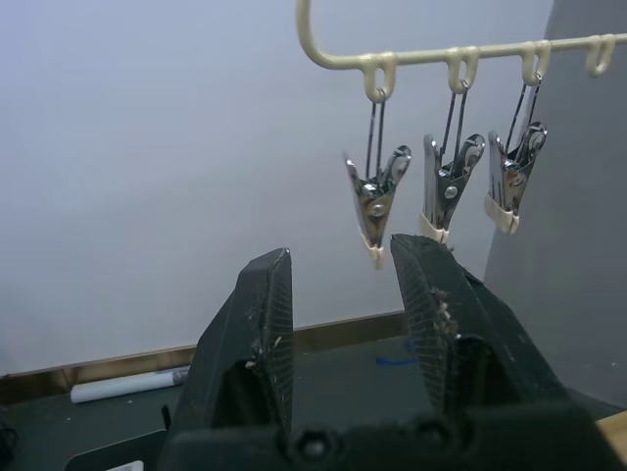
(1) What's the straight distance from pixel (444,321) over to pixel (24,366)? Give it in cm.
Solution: 108
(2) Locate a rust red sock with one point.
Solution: Not in this picture
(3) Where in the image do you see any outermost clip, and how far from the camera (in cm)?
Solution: (375,200), 25 cm
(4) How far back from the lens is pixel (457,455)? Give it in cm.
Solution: 5
